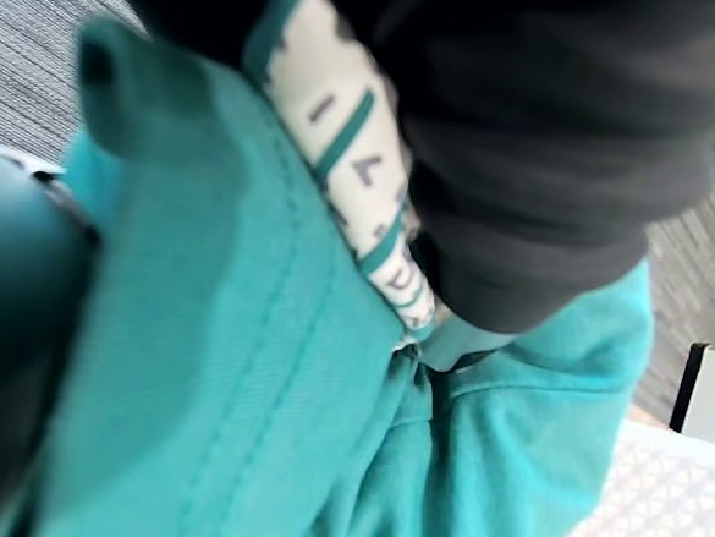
Question: Which one is less deep in the scene, the spot at pixel (x=353, y=119) or the spot at pixel (x=568, y=356)?
Answer: spot at pixel (x=353, y=119)

Question: distance camera the point at (x=358, y=163)
In centimeters, please. Digits only.
Answer: 5.9

Question: which one is more distant the spot at pixel (x=309, y=394) or the spot at pixel (x=65, y=507)
Answer: spot at pixel (x=309, y=394)

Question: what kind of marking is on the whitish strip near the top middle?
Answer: dark letters and diagonal stripes

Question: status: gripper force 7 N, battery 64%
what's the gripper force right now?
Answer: 7 N

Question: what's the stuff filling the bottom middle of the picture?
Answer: teal fabric, maybe clothing

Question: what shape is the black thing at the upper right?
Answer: it's rounded and bulky, with ridges across it and a blunt lower end.

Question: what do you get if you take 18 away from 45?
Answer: 27

